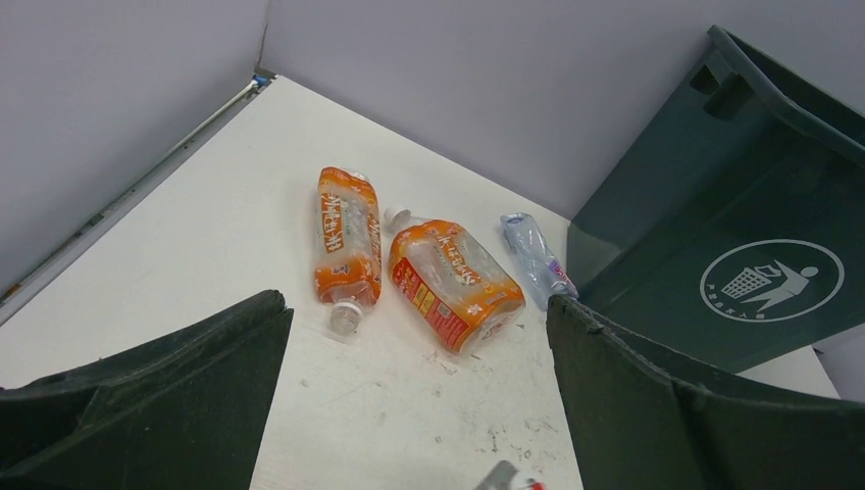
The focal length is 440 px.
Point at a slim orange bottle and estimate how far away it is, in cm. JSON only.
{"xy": [347, 203], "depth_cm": 50.8}
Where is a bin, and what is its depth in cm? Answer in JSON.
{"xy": [716, 232], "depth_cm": 46.2}
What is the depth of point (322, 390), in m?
0.403
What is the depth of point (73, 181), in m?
0.403
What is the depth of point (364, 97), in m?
0.702
